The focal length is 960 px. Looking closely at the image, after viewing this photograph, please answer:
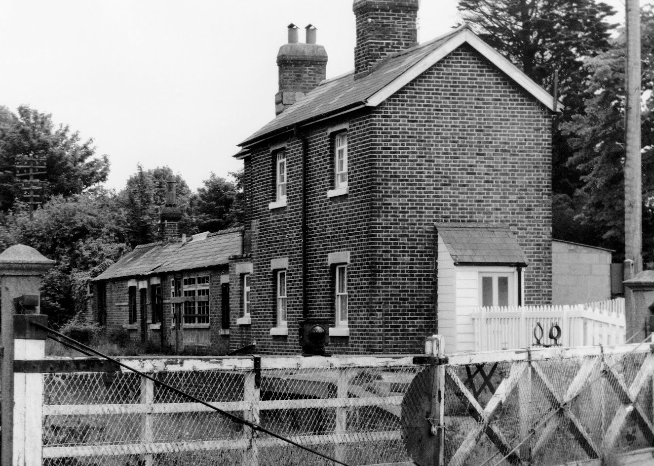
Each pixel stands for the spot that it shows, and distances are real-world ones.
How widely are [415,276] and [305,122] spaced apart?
4.39 metres

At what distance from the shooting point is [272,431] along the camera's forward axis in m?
8.30

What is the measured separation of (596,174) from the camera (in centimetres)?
2111

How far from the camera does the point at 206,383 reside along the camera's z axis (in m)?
11.2

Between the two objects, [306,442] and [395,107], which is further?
[395,107]

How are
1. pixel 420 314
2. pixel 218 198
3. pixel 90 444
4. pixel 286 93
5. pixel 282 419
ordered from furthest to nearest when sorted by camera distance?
pixel 218 198
pixel 286 93
pixel 420 314
pixel 282 419
pixel 90 444

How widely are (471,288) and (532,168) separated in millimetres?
2915

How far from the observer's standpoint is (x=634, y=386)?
11130mm

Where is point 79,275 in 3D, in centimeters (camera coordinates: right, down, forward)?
(-822, 139, 3174)

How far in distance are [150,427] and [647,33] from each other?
42.6 feet

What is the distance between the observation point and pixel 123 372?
296 inches

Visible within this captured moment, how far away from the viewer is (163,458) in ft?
27.2

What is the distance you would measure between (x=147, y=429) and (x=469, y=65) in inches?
494

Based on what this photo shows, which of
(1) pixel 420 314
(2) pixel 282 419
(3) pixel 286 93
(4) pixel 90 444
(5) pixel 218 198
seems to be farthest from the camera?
(5) pixel 218 198

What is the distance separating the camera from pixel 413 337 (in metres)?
18.1

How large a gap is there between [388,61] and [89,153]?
357 inches

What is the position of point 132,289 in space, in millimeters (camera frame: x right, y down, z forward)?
(-6902, 2009, 33881)

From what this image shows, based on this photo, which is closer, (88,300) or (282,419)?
(282,419)

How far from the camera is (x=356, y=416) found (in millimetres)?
8912

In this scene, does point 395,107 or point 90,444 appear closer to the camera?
point 90,444

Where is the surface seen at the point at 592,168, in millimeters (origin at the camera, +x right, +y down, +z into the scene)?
(6018, -1465, 21829)

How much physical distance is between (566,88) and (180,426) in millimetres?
16091

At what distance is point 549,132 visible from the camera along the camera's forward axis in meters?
19.1
